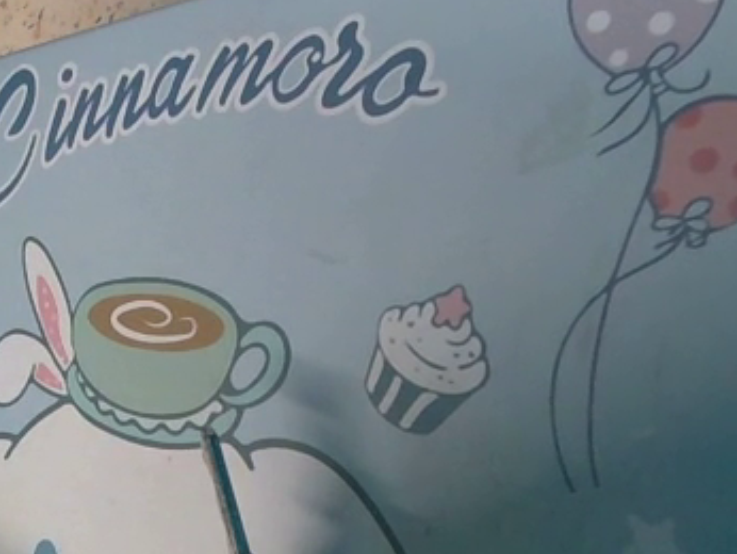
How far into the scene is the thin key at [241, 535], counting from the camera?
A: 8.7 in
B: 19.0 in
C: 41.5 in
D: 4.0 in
D
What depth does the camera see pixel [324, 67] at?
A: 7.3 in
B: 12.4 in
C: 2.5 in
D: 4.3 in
D
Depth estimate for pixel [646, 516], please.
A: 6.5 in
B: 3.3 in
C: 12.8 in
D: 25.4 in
B
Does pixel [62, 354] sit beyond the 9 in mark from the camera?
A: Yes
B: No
B
